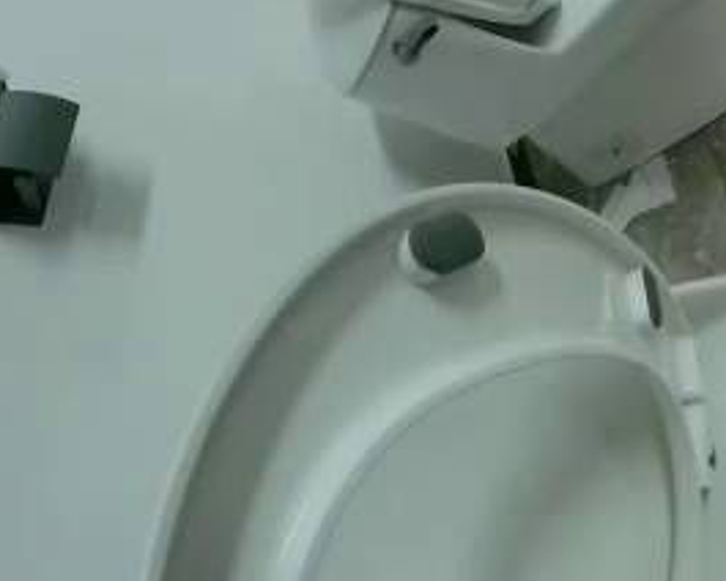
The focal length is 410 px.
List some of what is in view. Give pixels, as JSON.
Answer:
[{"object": "ring", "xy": [431, 448]}]

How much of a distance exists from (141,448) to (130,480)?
4.5 centimetres

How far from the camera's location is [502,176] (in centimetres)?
103.4

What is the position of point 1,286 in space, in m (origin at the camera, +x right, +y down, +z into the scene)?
(-0.461, -0.038, 0.412)

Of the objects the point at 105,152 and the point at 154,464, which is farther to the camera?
the point at 105,152

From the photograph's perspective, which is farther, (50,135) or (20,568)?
(50,135)

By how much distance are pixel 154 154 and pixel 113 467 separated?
1.586 ft

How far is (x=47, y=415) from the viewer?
1.261 ft

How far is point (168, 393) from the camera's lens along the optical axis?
1.568 ft

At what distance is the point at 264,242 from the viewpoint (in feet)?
2.102

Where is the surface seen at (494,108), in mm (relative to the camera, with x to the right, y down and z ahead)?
(218, -295, 701)

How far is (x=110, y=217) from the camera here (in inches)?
20.86

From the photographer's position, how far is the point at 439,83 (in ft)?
2.149

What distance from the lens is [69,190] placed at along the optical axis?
51.3 cm

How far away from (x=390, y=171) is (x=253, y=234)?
0.331 meters

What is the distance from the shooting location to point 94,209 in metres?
0.522

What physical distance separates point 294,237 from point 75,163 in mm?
360

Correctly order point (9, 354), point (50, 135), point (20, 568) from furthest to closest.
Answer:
point (50, 135) → point (9, 354) → point (20, 568)
